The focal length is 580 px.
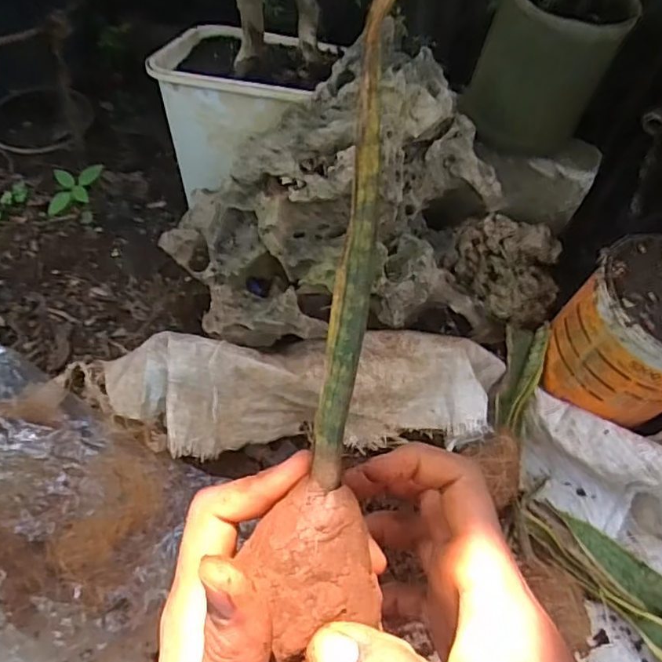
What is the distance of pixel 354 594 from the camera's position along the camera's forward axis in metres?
0.202

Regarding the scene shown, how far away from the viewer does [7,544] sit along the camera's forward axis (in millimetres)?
584

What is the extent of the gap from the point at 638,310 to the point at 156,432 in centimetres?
55.9

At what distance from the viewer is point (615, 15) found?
645 millimetres

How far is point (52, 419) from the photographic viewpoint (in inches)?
25.77

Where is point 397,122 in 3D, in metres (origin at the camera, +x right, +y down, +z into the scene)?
(0.076, -0.240, 0.667)

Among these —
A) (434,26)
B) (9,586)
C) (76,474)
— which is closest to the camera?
(9,586)

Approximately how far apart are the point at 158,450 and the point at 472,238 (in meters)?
0.516

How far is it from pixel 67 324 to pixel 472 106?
64.9 cm

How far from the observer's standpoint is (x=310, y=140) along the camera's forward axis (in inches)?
23.80

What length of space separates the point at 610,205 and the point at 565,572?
0.586 meters

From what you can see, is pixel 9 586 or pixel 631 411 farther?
pixel 631 411

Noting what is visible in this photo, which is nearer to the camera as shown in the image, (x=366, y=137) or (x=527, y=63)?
(x=366, y=137)

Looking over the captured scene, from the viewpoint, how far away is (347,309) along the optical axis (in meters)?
0.224

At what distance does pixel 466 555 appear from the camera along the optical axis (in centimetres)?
22.7

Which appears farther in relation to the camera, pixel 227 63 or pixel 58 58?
pixel 227 63

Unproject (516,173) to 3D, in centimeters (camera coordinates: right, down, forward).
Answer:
(26.2, -22.2, 81.6)

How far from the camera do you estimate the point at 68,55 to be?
73.5 centimetres

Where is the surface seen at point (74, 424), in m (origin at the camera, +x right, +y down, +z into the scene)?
(-0.296, 0.108, 0.665)

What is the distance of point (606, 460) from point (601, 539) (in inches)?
4.07

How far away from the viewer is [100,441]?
67.6cm

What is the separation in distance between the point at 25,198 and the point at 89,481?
20.23 inches

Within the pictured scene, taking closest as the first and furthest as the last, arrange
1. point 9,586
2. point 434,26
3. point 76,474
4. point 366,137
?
point 366,137 → point 9,586 → point 76,474 → point 434,26
